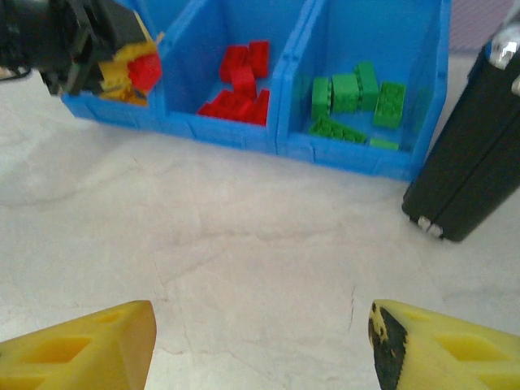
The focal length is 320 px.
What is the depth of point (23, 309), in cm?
33.9
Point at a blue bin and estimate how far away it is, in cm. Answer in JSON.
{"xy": [318, 36], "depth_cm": 40.0}
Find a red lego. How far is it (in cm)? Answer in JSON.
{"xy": [258, 48], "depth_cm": 48.8}
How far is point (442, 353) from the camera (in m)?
0.061
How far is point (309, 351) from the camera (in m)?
0.289
